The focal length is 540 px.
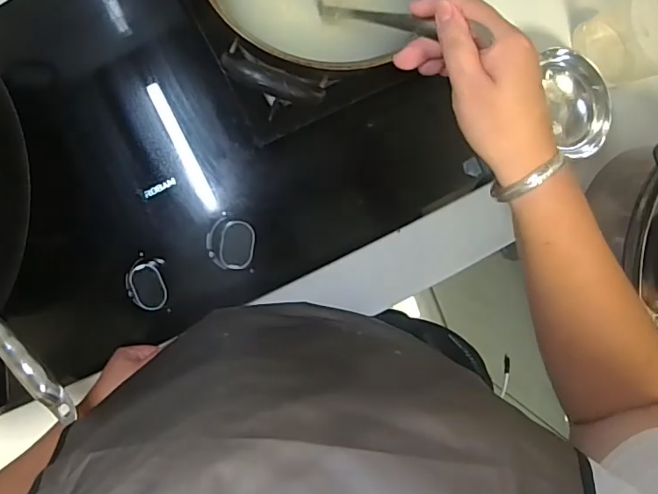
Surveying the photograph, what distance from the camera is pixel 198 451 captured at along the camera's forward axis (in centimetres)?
23.7

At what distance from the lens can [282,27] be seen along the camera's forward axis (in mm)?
452

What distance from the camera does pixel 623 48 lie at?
0.60 m

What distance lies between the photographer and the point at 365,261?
58.5 centimetres

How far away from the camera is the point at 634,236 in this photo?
1.593 feet

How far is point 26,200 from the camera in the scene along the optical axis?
37.9 cm

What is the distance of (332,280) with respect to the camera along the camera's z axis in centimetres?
56.6

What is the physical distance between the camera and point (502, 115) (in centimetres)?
31.0

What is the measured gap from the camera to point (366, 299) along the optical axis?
563 mm
